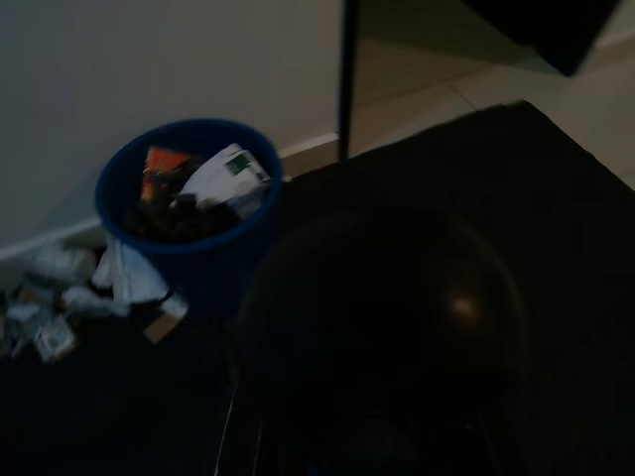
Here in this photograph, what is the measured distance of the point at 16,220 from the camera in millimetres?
673

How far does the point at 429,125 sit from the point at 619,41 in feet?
2.059

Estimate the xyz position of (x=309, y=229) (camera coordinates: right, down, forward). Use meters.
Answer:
(-0.001, -0.001, 0.070)

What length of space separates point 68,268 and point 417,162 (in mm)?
747

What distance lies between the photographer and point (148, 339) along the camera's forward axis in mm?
702

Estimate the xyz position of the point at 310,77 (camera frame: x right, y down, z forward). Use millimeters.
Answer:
(-7, -289, 736)

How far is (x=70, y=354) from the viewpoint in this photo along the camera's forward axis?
2.251 feet

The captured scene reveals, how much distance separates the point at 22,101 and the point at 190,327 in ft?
1.392

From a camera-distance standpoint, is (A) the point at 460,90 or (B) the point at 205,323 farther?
(A) the point at 460,90

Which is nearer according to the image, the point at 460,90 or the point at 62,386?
the point at 62,386

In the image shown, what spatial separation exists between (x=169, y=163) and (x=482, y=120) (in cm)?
77.6

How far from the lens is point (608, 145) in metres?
0.976

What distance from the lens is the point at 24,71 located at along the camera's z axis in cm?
52.5

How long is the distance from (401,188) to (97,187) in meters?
0.597

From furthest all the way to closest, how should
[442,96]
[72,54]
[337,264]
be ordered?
[442,96], [72,54], [337,264]

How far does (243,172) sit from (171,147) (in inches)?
5.97

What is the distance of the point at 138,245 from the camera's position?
1.672ft

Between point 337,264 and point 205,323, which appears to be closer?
point 337,264

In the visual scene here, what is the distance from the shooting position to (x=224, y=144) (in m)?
0.678

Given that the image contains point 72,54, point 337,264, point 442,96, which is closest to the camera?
point 337,264

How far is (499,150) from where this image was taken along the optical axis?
0.960 metres

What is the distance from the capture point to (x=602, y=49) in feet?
3.594

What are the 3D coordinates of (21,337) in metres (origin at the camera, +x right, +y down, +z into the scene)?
(-0.508, 0.179, 0.696)
